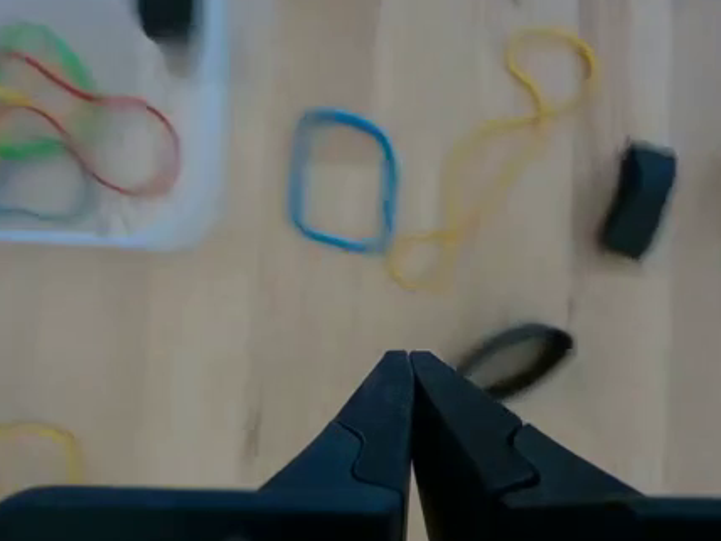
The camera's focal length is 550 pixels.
What is the distance between the camera and the point at (x=287, y=368) in mm? No need to be exact. Answer: 235
What distance separates the point at (x=184, y=285) from the point at (x=310, y=181) in mm? No need to be exact. Answer: 72
Say the depth of the point at (x=125, y=98). In mm, please. No need to be exact. Answer: 239
Say the depth of the point at (x=184, y=285). In mm, please. No need to be exact. Answer: 235
How far off is the point at (x=125, y=98) from the point at (x=440, y=46) in mm? No need to be exact. Answer: 144
I'd like the distance from the camera to the point at (x=322, y=58). In mm, please. No need to be exact. Answer: 249
does the camera sit more than 400 mm from the point at (x=440, y=46)
True or false? Answer: false
How far back from the lens is the point at (x=310, y=181) in mm? No need to be exact. Answer: 243
